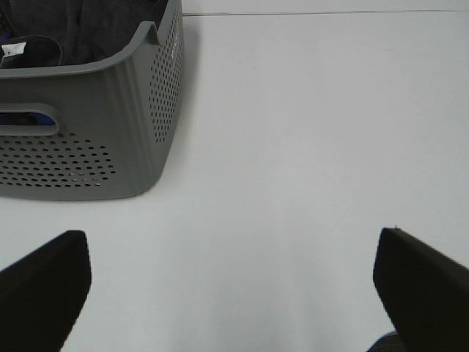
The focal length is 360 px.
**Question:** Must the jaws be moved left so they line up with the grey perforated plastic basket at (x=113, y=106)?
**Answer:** yes

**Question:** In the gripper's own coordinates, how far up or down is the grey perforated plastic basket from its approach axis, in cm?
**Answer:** 0.5 centimeters up

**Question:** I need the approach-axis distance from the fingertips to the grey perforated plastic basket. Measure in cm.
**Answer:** 20.5 centimeters

